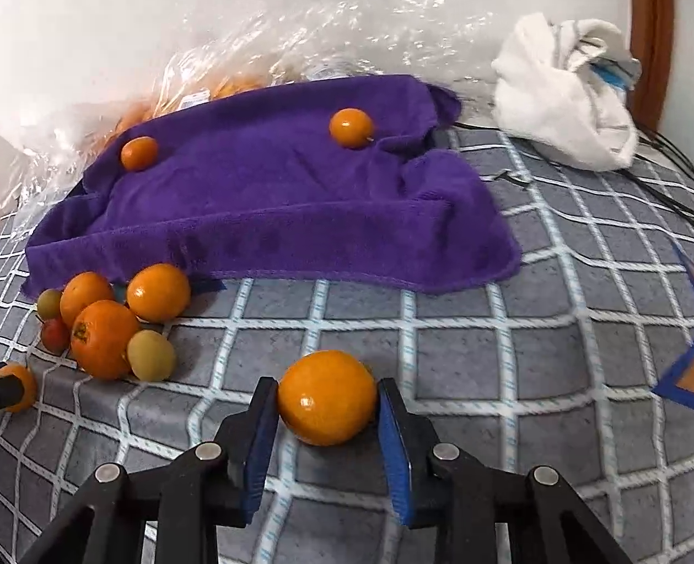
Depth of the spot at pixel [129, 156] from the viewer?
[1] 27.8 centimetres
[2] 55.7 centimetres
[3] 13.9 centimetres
1
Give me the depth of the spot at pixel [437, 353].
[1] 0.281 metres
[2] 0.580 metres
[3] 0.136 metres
3
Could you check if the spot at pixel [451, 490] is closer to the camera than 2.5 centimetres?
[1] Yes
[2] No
2
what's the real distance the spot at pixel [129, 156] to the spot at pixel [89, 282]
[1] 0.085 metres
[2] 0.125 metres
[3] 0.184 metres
3
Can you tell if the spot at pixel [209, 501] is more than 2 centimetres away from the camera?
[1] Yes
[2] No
1
